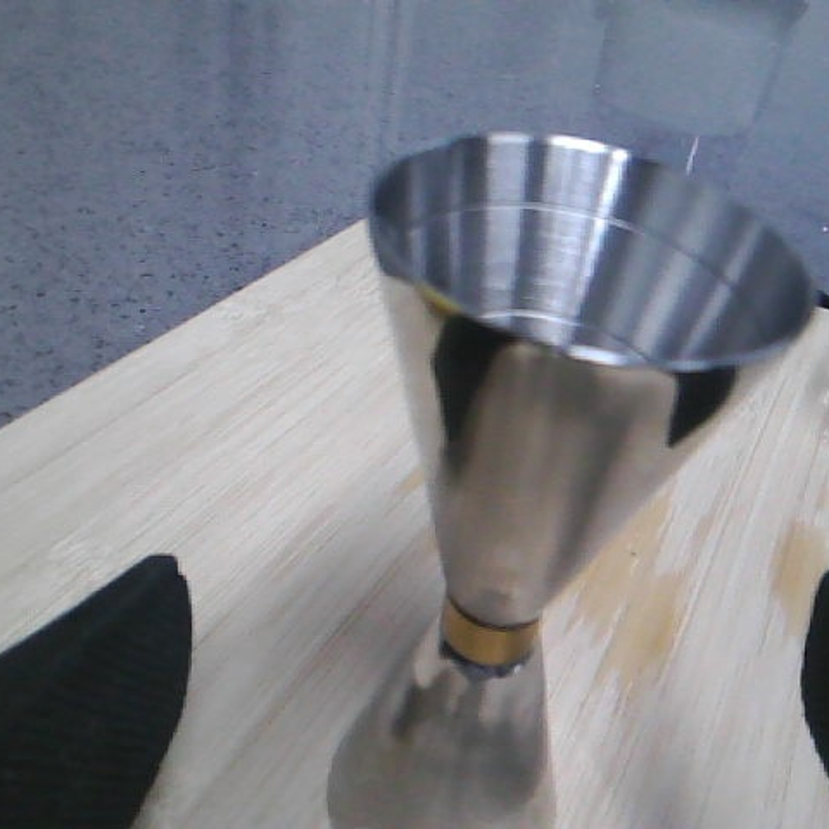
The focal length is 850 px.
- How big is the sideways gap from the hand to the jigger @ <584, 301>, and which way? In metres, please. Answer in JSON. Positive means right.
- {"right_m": 0.011}
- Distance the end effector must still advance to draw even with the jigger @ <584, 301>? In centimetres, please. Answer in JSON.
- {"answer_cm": 1.0}
